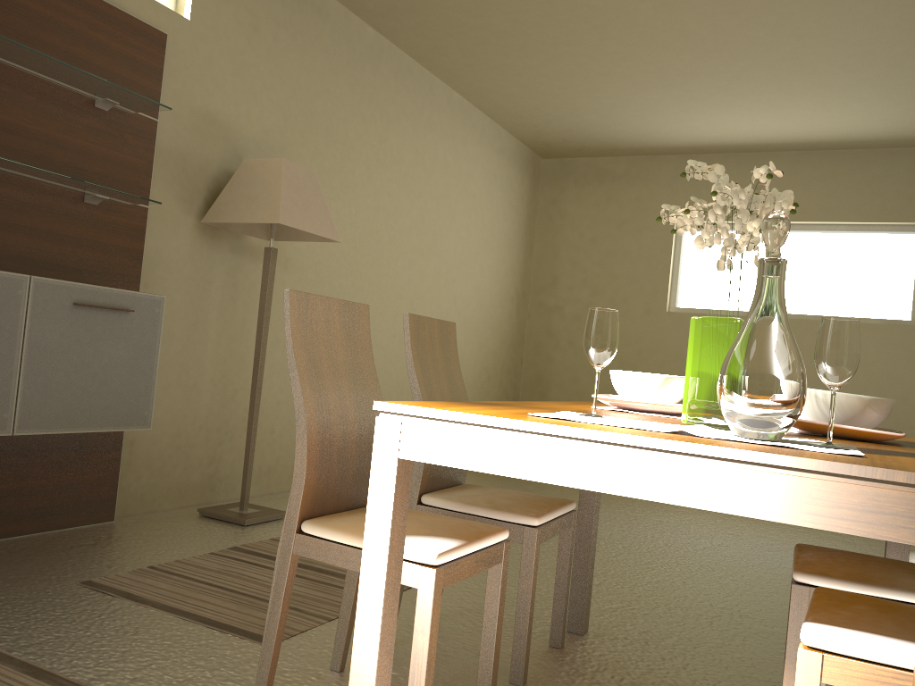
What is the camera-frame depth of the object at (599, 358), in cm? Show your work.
Edge pixels: (603, 307), (594, 415)
Physical span across the view ≈ 23.2 cm
Span in the image = √((603 − 594)² + (415 − 307)²) = 108 px
Focal length ≈ 790 px
Distance = focal length × physical span ÷ span in the image = 790 × 23.2 ÷ 108 = 169.7 cm
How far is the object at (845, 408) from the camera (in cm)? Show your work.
Edge pixels: (804, 403), (890, 412)
Physical span across the view ≈ 21.1 cm
Span in the image = √((890 − 804)² + (412 − 403)²) = 86 px
Distance = focal length × physical span ÷ span in the image = 790 × 21.1 ÷ 86 = 193.8 cm
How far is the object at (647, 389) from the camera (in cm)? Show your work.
Edge pixels: (612, 383), (683, 390)
Physical span across the view ≈ 20.5 cm
Span in the image = √((683 − 612)² + (390 − 383)²) = 71 px
Distance = focal length × physical span ÷ span in the image = 790 × 20.5 ÷ 71 = 228.1 cm
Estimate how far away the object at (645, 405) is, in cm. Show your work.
Edge pixels: (597, 400), (682, 408)
Physical span across the view ≈ 24.2 cm
Span in the image = √((682 − 597)² + (408 − 400)²) = 85 px
Distance = focal length × physical span ÷ span in the image = 790 × 24.2 ÷ 85 = 224.9 cm
